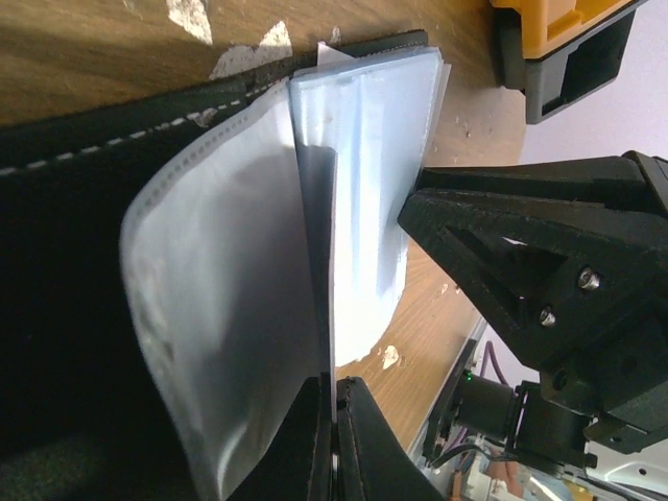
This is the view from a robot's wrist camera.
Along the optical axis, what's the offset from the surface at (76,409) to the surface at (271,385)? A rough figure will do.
Just about 4 cm.
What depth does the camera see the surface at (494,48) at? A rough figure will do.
27 cm or so.
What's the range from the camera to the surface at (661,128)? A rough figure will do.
I'd estimate 57 cm.
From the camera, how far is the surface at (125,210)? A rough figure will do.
I'd estimate 6 cm.
